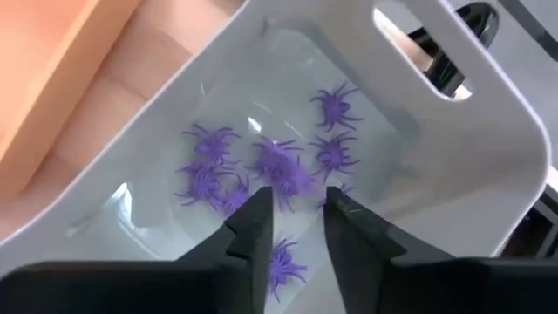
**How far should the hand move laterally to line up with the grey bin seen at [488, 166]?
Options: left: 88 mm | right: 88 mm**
right: 88 mm

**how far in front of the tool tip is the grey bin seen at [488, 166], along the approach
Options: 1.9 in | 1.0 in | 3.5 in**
1.0 in

